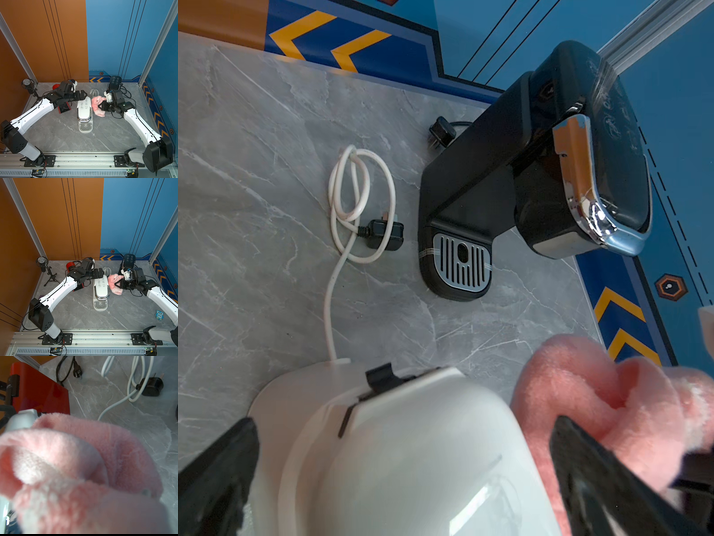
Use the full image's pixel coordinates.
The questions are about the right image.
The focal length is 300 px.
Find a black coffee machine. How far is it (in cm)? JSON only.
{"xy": [534, 185], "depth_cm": 28.7}
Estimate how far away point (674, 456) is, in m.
0.136
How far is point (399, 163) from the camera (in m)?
0.449
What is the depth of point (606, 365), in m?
0.172
